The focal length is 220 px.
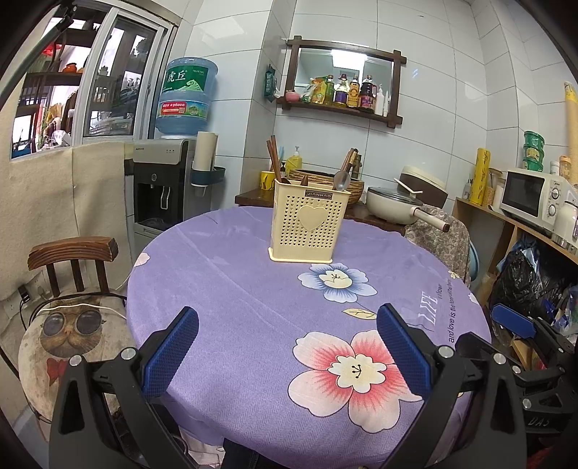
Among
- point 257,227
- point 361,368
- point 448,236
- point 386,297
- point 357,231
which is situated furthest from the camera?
point 448,236

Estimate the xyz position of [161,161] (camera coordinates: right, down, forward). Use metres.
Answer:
(-0.533, -0.342, 0.774)

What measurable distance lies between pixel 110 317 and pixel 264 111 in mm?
1173

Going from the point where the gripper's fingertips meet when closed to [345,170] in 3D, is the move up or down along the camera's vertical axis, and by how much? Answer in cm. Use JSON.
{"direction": "up", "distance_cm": 19.3}

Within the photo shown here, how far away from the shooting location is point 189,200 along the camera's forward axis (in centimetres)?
90.3

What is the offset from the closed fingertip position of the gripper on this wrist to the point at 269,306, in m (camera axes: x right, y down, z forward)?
(-0.027, 0.056, 0.175)

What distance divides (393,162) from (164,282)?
1348 mm

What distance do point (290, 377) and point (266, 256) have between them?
0.913ft

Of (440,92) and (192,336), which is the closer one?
(192,336)

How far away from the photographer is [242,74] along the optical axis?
0.842 metres

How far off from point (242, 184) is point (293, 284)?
2.686ft

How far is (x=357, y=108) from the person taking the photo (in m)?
1.058

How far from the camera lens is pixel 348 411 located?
15.9cm

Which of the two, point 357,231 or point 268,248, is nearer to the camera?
point 268,248

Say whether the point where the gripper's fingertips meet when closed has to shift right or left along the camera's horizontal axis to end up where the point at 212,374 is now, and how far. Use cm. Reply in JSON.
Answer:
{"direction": "left", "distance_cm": 7.6}

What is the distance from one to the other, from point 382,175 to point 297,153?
540 millimetres

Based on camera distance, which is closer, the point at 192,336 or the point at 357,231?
the point at 192,336

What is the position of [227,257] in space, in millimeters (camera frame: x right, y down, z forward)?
(-119, 27, 420)

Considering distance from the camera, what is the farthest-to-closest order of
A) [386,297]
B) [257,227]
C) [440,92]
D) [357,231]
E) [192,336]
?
[440,92] > [357,231] > [257,227] > [386,297] > [192,336]

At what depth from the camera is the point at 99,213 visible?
70.7cm

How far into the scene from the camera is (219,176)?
933mm

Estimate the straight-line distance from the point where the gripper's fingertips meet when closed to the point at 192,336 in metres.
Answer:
0.060

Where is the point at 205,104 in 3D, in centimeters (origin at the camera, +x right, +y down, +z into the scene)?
(-38.3, -63.9, 81.9)

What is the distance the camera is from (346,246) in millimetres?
557

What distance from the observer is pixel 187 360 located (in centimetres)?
19.4

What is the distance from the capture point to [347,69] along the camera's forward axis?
1.053m

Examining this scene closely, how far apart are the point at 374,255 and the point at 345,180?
20.0 cm
